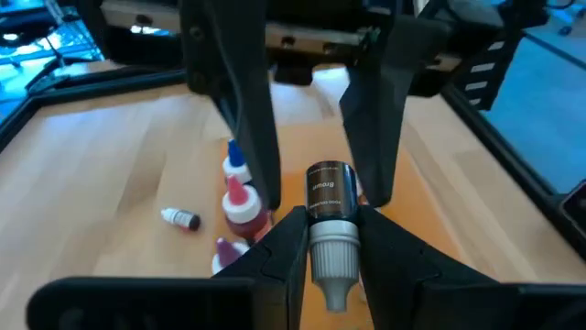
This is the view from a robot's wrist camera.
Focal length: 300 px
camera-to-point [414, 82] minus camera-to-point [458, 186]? About -0.156 m
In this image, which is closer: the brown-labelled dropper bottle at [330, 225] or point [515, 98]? The brown-labelled dropper bottle at [330, 225]
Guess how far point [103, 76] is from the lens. About 0.593 m
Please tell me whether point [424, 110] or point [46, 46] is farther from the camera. Point [46, 46]
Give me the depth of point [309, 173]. About 0.110 m
